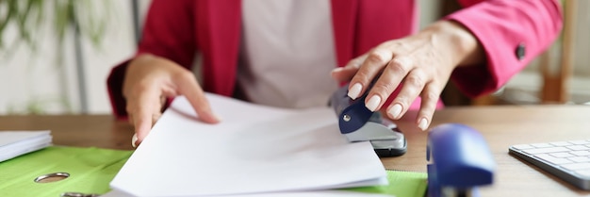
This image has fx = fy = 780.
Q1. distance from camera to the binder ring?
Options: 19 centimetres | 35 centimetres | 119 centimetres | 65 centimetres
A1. 65 centimetres

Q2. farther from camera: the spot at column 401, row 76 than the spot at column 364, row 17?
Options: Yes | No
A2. No

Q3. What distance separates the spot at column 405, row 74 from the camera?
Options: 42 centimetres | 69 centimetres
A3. 69 centimetres

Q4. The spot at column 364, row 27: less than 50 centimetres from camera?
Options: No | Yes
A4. No

